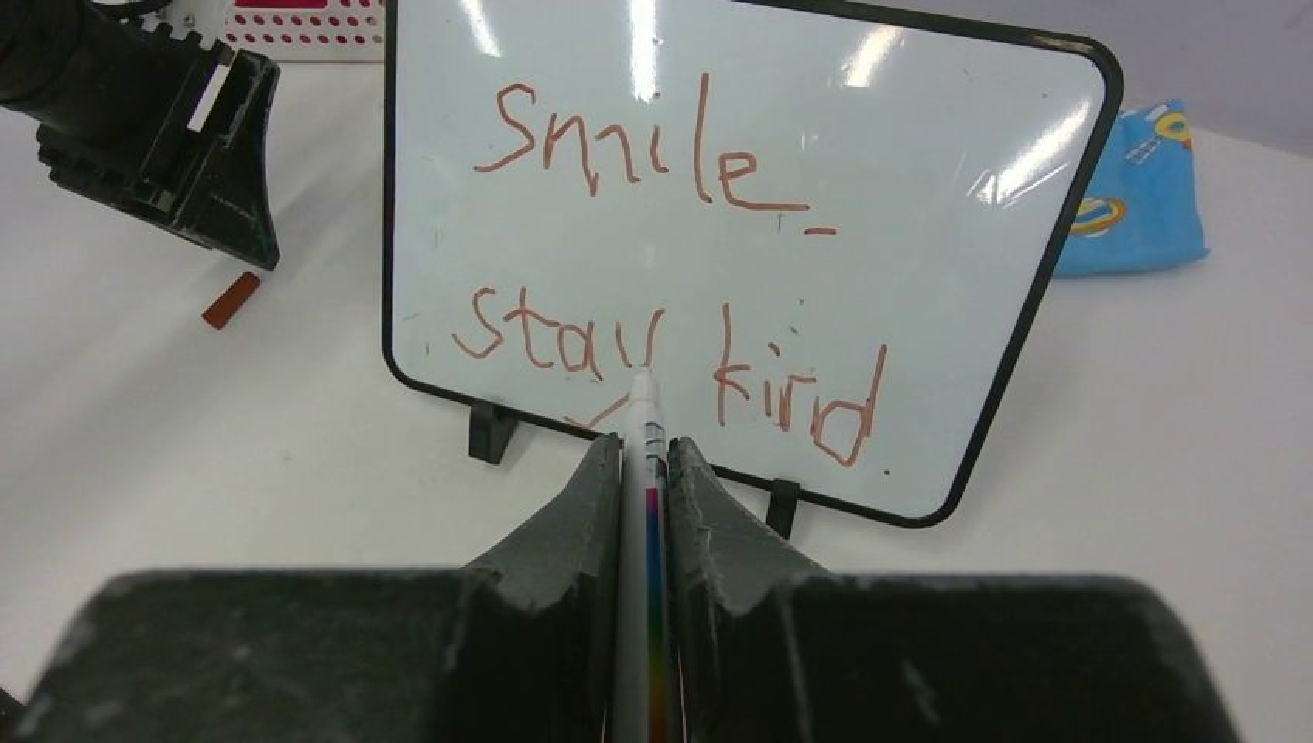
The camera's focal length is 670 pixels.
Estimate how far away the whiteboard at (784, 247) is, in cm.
29.5
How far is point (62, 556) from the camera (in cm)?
32.6
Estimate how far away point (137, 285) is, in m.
0.419
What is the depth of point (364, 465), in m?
0.355
